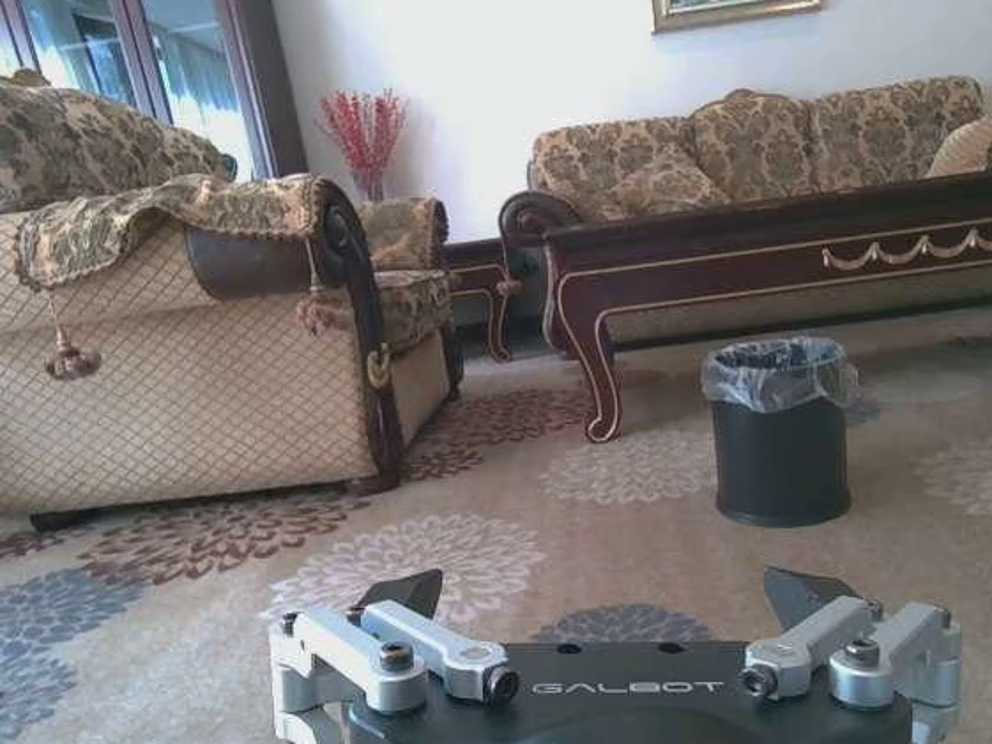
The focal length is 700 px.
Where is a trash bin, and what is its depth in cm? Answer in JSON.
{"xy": [780, 394], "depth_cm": 104.7}
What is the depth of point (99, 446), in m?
1.492
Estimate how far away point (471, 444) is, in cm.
184.4
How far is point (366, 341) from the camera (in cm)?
149.5
